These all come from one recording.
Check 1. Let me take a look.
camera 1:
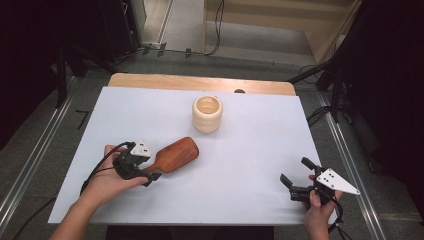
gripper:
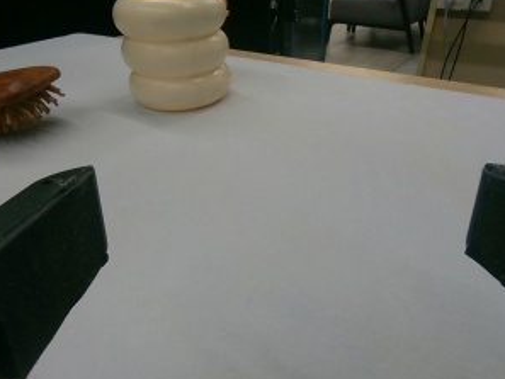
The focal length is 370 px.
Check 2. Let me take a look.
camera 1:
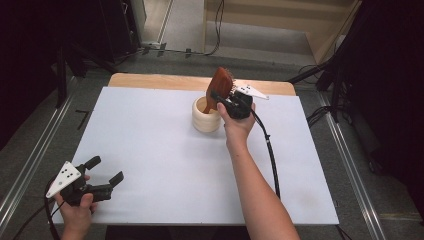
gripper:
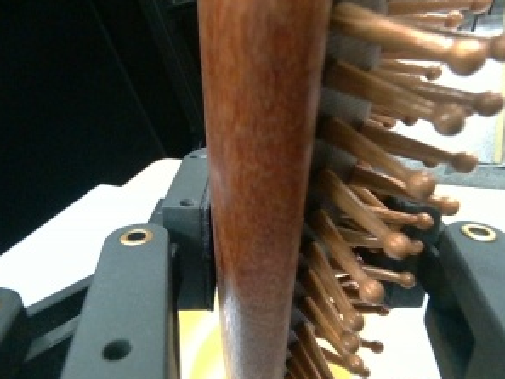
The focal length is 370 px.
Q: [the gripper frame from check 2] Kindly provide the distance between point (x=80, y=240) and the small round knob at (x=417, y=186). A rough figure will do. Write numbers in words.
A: forty-two centimetres
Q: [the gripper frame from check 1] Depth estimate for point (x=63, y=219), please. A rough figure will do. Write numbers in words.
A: eight centimetres
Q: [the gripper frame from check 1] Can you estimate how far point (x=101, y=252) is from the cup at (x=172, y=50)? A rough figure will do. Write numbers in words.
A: twenty-seven centimetres
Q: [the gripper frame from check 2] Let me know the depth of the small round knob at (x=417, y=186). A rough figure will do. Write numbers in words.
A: six centimetres
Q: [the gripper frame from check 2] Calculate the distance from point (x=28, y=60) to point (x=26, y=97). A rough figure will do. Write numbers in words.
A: ten centimetres
